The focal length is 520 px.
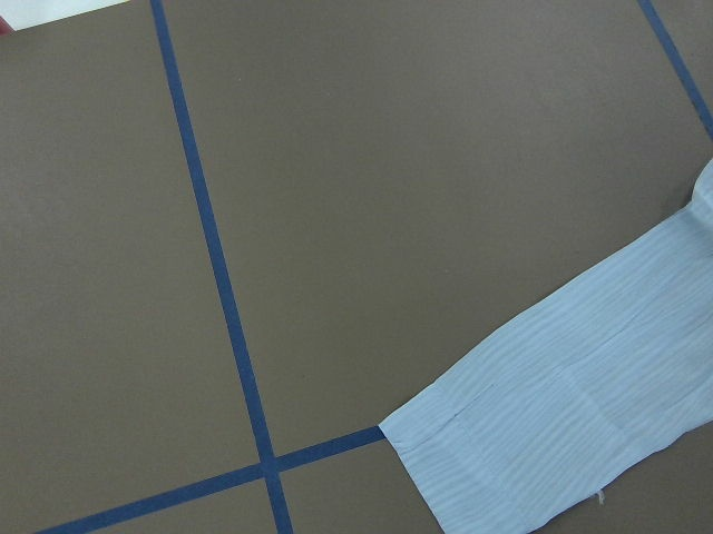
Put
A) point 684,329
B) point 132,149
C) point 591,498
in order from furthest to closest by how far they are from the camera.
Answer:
1. point 132,149
2. point 684,329
3. point 591,498

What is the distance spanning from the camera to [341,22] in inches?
17.08

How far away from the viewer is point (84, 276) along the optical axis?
15.04 inches

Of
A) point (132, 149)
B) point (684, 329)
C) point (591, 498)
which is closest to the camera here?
point (591, 498)

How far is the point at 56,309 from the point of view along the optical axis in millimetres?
376

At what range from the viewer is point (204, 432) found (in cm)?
35.5

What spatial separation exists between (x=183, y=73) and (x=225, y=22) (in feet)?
0.192

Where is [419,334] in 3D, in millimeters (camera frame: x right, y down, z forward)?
(45, 46, 371)

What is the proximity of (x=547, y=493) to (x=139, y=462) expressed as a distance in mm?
273

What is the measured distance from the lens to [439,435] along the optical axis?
1.149 ft

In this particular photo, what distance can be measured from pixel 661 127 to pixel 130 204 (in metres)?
0.418

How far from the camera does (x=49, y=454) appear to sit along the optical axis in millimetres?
352

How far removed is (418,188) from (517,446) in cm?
19.8

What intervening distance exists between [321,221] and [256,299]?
0.075 meters

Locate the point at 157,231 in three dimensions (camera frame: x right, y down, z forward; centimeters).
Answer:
(-15.0, -2.9, 39.0)

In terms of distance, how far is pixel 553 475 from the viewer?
0.344 meters

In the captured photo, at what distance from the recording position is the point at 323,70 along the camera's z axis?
0.423 m

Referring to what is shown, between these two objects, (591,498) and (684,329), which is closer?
(591,498)

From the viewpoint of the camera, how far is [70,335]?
1.219 ft

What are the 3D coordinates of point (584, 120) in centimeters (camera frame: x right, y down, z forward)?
(18.0, -11.9, 41.0)

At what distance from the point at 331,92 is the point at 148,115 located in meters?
0.147

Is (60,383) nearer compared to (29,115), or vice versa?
(60,383)

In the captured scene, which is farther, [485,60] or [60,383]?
[485,60]
